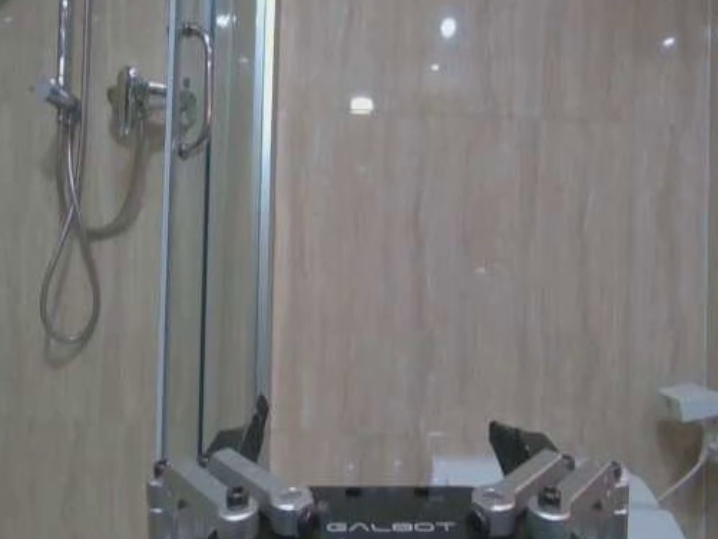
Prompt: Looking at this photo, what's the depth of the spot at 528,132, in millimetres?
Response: About 1145 millimetres

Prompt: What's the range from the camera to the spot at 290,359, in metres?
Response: About 1.082 metres

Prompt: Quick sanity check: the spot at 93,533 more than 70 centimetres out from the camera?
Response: Yes

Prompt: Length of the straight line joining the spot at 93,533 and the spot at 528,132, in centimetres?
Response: About 124.0 centimetres

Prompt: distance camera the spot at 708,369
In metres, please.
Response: About 1.088 metres

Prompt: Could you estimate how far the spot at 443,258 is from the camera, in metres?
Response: About 1.114 metres

